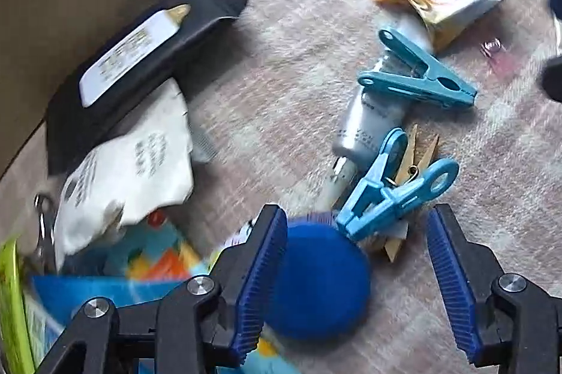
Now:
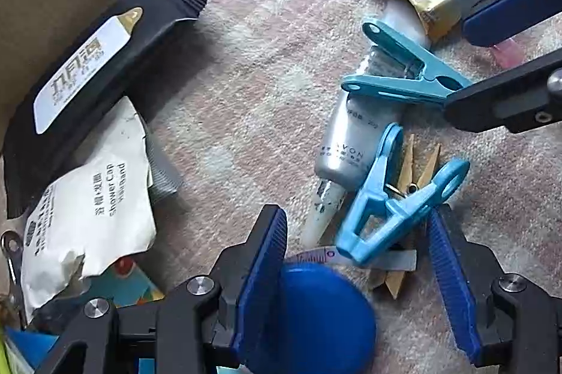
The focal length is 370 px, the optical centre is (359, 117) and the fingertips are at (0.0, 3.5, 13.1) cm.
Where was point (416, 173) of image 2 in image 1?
[416, 158]
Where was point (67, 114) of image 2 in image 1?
[114, 91]
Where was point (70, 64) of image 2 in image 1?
[118, 48]
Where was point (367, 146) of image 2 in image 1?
[377, 132]
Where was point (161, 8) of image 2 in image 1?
[205, 7]
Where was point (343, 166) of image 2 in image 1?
[357, 146]
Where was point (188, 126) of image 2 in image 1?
[223, 109]
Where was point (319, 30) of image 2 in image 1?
[342, 35]
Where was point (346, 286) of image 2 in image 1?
[350, 245]
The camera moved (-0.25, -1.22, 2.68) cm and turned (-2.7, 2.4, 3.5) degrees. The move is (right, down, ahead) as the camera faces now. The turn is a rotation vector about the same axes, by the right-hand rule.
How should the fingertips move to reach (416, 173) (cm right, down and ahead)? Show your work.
Match in image 1: (416, 158)
Lens distortion: small
Corrected for the turn = (416, 158) rotated by (2.7, -2.4, -3.5) degrees = (402, 137)
Disparity in y = 137 - 173 = -36 px
Pixels from centre = 137 - 117 = 20 px
Depth = (focal length × move down - pixels from centre × move ahead) / disparity = (370 × (-1.22) - 20 × 2.68) / (-36) = (-451.4 - 53.6) / (-36) = -505 / (-36) = 14.0 cm
Right of the camera = (x - centre x) × depth / focal length = (416 - 359) × 14.0 / 370 = 2.2 cm
Down from the camera = (y - centre y) × depth / focal length = (173 - 117) × 14.0 / 370 = 2.1 cm
From the fingertips = (right, down, depth) - fingertips = (2.2, 2.1, 14.0) - (0.0, 3.5, 13.1) = (2.2, -1.4, 0.9) cm
Between the fingers? maybe
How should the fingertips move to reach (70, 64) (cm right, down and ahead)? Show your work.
Match in image 1: (118, 48)
Lens distortion: too large to triangulate
Depth ≈ 14.7 cm
Right of the camera ≈ -15.0 cm
Down from the camera ≈ -2.7 cm
From the fingertips = (right, down, depth) - fingertips = (-15.0, -2.7, 14.7) - (0.0, 3.5, 13.1) = (-15.0, -6.2, 1.6) cm
Between the fingers? no
